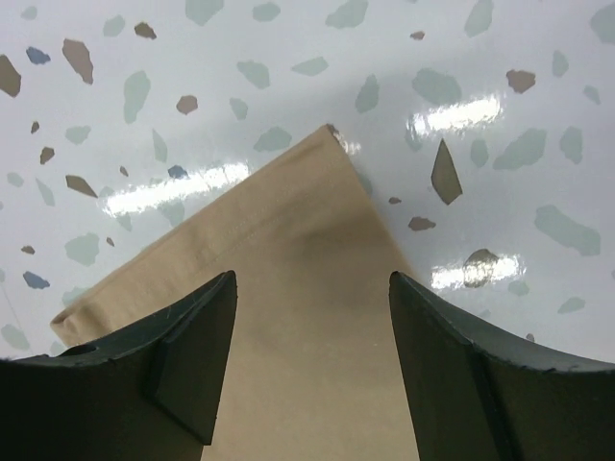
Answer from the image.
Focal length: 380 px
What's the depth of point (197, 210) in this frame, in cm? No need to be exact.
approximately 18 centimeters
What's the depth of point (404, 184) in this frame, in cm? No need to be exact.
approximately 17 centimeters
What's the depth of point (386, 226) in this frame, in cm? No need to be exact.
approximately 17 centimeters
